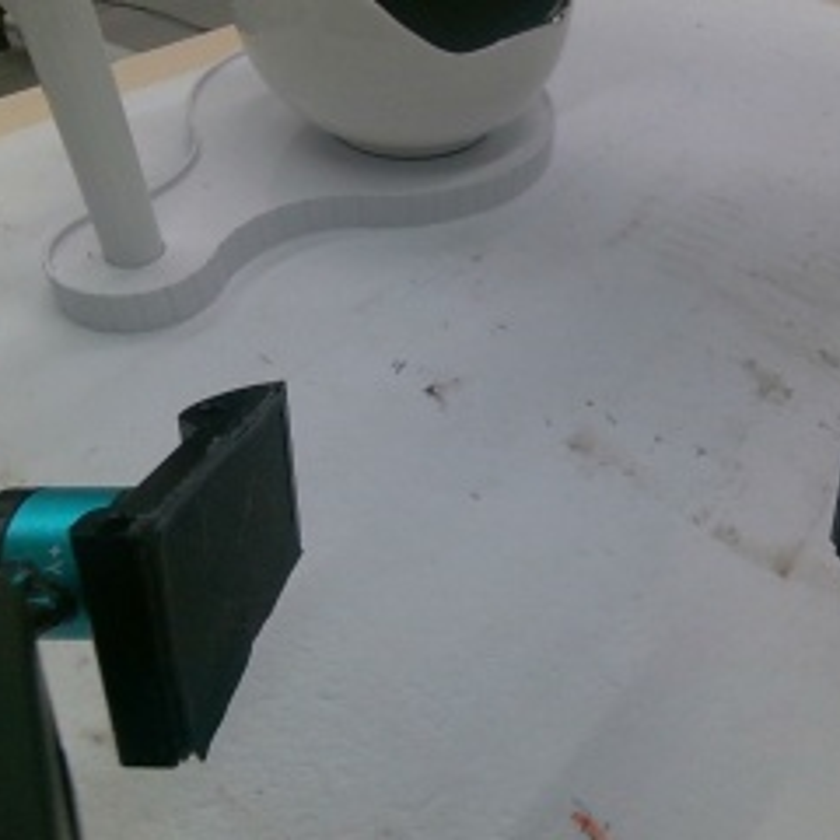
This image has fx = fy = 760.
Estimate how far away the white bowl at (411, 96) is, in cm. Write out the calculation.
Actual size ≈ 10.8 cm
Edges: (264, 78), (544, 78)
Size in pixels = 544 − 264 = 280 px
Depth = focal length × actual size / size in pixels = 760 × 10.8 / 280 = 29.3 cm
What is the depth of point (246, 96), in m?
0.351
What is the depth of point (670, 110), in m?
0.402
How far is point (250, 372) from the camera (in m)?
0.249
